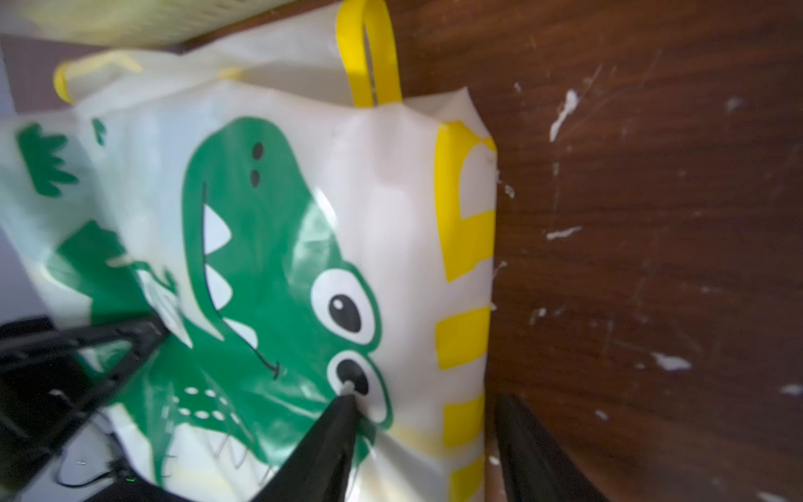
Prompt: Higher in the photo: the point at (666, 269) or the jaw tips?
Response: In the photo, the point at (666, 269) appears higher than the jaw tips.

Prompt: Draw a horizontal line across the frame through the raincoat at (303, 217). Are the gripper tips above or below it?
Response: In the frame, the gripper tips are below the raincoat at (303, 217).

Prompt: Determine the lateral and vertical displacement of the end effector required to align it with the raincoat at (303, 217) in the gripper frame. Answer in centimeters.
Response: The in-plane displacement from the gripper axis to the raincoat at (303, 217) amounts to 3.4 cm to the left and 6.1 cm up.

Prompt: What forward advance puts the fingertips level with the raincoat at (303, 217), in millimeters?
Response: The along-axis distance from the fingertips to the raincoat at (303, 217) works out to 11 mm.

